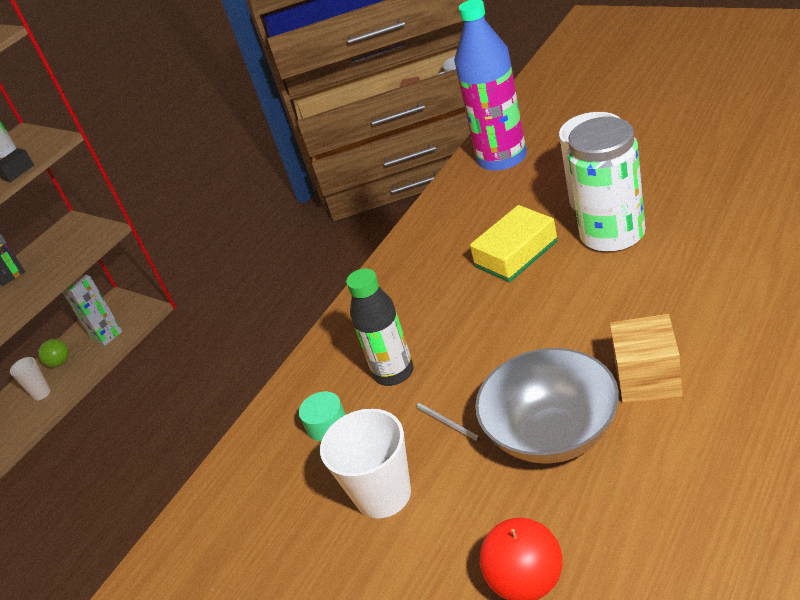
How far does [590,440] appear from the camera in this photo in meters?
0.837

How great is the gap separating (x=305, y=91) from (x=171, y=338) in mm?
751

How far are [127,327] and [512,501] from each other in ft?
6.290

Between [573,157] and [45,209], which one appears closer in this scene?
[573,157]

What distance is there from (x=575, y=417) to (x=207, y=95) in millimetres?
2953

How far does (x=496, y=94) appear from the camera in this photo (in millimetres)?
1198

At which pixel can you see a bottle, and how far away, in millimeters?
(488,92), 1194 millimeters

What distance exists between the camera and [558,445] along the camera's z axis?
89.6 centimetres

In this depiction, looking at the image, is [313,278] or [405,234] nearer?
[405,234]

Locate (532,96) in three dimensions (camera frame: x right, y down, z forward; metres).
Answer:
(0.194, -0.298, 1.392)

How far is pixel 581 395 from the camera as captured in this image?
0.925 m

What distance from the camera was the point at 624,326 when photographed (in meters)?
0.918

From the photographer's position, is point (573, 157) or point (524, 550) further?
point (573, 157)

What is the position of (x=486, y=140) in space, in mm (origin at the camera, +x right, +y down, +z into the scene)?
(113, -208, 1243)

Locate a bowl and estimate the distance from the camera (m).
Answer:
[547,404], 0.937 m

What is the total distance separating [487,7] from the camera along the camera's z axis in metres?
3.578

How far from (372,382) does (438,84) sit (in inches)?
63.26

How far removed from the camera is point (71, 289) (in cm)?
242.4

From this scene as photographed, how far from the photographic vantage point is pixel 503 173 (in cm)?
126.2
